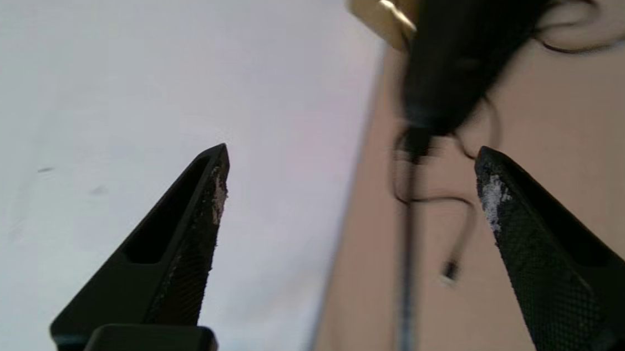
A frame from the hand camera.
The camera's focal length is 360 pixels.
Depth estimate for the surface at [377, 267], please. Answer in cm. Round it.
Somewhere near 49 cm.
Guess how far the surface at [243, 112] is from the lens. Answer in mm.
Its depth is about 466 mm.
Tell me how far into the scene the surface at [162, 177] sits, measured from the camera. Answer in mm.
410 mm, roughly.
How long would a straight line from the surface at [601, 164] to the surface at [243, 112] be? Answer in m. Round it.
approx 0.39 m
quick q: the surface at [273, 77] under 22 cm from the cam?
no
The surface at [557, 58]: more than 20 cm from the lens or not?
yes
